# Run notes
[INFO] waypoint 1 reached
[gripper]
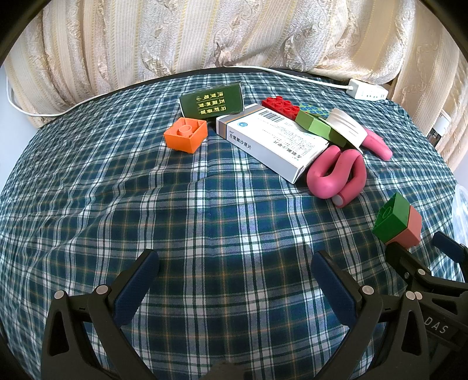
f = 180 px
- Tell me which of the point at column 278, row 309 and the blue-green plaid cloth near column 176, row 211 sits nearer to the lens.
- the point at column 278, row 309
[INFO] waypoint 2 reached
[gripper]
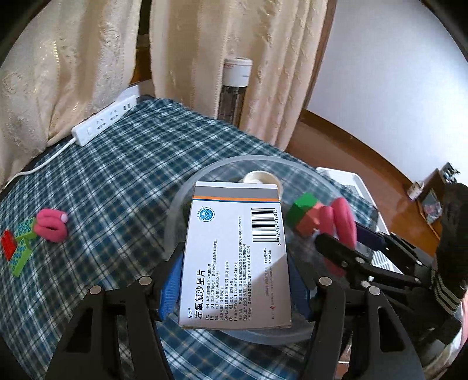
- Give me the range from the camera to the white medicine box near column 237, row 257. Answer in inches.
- about 4.0 in
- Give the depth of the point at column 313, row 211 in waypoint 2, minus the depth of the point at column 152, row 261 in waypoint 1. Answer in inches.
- 3.7 in
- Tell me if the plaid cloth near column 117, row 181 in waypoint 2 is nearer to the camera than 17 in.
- yes
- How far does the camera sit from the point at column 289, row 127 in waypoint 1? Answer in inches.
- about 6.6 in
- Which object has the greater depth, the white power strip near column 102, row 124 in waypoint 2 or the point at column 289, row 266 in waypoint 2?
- the white power strip near column 102, row 124 in waypoint 2
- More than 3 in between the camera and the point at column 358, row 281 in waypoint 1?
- yes
